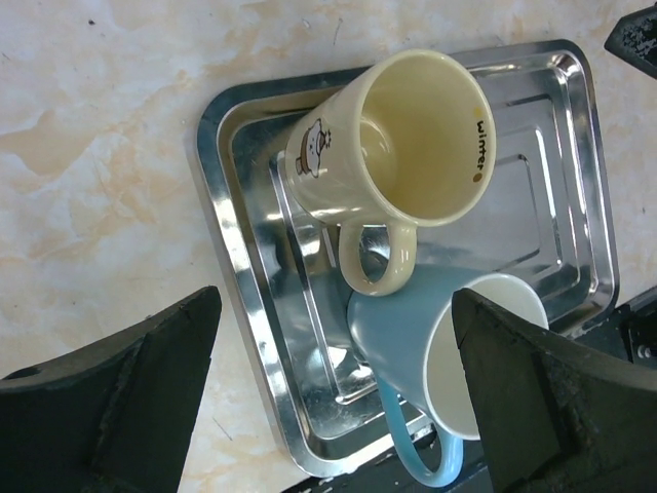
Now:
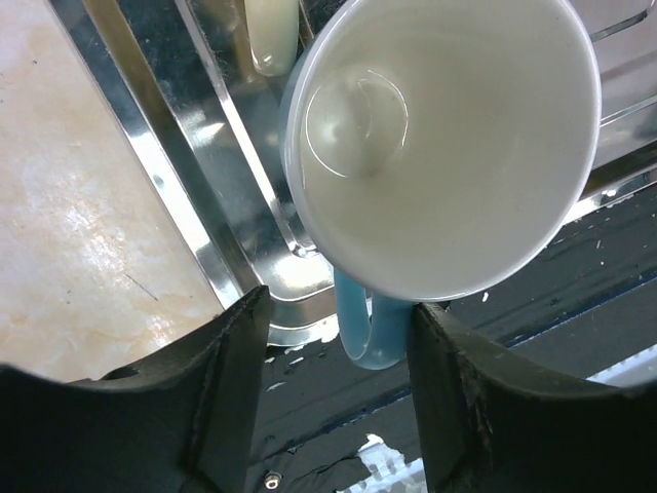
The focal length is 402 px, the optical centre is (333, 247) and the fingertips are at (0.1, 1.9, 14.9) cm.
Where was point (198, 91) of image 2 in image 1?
[291, 286]
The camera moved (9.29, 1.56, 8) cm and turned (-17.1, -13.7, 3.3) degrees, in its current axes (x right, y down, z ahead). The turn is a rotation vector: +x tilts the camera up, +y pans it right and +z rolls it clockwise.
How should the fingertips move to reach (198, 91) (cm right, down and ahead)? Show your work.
Same point in image 1: (291, 286)
Lens distortion: small
Without the rotation = (291, 286) rotated by (17.1, 13.7, -3.3) degrees = (387, 164)
Disparity in x = 387 - 198 = 189 px
Pixels from centre = 387 - 333 = 54 px
Depth = (focal length * move right - pixels from centre * move ahead) / disparity = (402 * 9.29 - 54 * 8) / 189 = (3734.58 - 432) / 189 = 3302.58 / 189 = 17.5 cm
Right of the camera = (x - centre x) * depth / focal length = (198 - 333) * 17.5 / 402 = -5.9 cm
Down from the camera = (y - centre y) * depth / focal length = (91 - 247) * 17.5 / 402 = -6.8 cm
From the fingertips = (right, down, depth) - fingertips = (-5.9, -6.8, 17.5) - (0.1, 1.9, 14.9) = (-6.0, -8.7, 2.6) cm
Is that point where the fingertips would close? no
